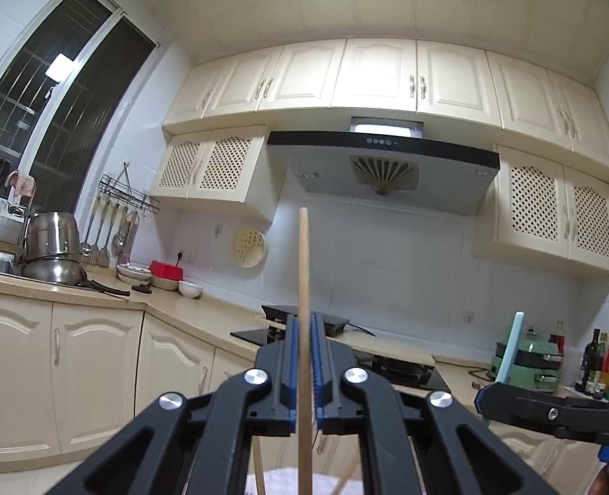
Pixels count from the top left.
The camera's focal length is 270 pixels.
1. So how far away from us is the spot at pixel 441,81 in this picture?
93.6 centimeters
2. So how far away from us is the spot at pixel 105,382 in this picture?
79.1 centimeters
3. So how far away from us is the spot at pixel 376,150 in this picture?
90.9 centimeters
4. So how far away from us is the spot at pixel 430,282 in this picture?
120.7 centimeters
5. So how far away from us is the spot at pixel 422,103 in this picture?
94.4 centimeters
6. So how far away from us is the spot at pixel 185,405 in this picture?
6.4 centimeters
